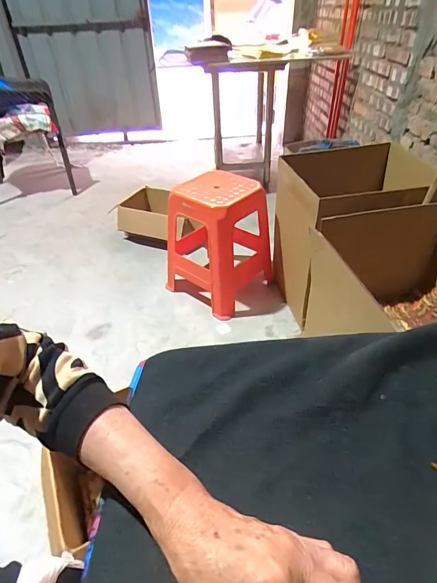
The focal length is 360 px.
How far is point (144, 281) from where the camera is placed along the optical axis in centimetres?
170.1

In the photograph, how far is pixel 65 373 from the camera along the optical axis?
1.108ft

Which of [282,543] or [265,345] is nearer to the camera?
[282,543]

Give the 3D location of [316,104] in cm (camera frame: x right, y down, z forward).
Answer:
(68.9, -131.1, 252.5)

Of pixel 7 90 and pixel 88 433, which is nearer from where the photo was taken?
pixel 88 433

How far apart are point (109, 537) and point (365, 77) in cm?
197.3

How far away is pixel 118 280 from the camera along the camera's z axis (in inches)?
65.90

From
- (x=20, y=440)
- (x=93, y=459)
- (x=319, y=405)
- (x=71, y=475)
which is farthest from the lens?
(x=20, y=440)

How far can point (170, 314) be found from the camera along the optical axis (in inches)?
60.11

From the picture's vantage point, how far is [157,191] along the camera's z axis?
1967 mm

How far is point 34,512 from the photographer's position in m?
0.941

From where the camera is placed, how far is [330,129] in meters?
2.391

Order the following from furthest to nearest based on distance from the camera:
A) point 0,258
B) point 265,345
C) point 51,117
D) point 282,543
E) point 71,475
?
point 51,117
point 0,258
point 71,475
point 265,345
point 282,543

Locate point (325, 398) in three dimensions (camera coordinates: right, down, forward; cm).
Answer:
(11.4, 11.4, 38.3)

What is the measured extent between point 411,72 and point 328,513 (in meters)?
1.579

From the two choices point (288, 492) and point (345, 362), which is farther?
point (345, 362)

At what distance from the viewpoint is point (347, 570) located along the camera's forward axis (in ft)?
0.796

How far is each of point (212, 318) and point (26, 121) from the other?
1.634 meters

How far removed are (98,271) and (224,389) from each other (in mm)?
1453

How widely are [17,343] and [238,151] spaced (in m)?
2.317

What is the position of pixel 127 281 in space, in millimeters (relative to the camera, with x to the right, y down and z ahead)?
(-425, -46, 1674)

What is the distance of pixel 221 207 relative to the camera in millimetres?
1259

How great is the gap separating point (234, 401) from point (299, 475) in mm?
95
